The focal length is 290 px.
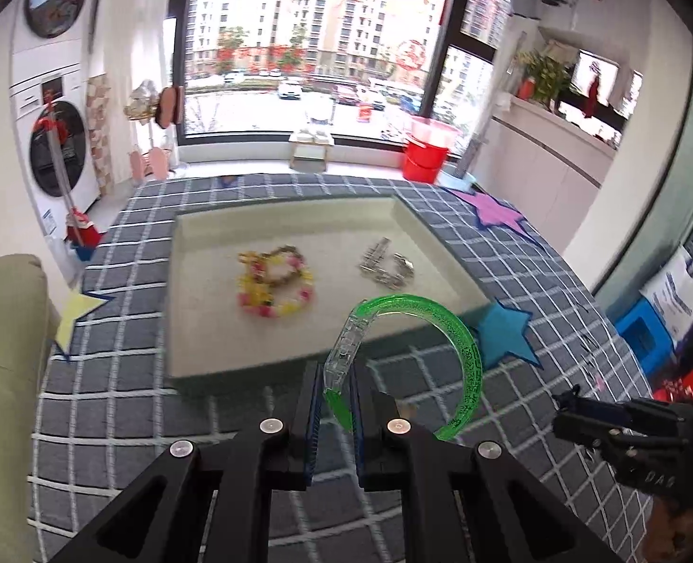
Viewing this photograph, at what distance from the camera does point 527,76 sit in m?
1.470

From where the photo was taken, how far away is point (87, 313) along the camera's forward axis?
8.01 inches

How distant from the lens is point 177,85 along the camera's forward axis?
1.344m

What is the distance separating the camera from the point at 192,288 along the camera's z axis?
0.823 ft

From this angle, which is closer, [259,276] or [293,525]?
[293,525]

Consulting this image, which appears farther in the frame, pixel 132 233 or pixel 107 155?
pixel 107 155

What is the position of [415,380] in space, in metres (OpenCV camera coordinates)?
(0.058, 0.081, 0.227)

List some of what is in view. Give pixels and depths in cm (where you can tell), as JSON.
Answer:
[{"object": "green translucent bangle", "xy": [462, 345]}, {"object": "silver link bracelet", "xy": [388, 266]}, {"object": "pale tray", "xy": [286, 216], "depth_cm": 34.1}]

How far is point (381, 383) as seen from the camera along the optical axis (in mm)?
221

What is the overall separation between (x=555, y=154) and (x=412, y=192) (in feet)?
5.026

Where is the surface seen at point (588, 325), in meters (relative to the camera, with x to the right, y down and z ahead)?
(0.366, 0.060, 0.327)

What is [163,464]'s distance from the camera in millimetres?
54

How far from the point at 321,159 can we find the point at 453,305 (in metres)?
1.783

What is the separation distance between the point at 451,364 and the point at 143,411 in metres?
0.258

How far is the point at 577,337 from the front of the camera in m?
0.304

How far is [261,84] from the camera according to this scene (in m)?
1.573

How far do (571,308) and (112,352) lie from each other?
1.847 ft

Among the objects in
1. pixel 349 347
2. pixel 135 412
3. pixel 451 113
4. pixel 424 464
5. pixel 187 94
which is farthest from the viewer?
pixel 451 113
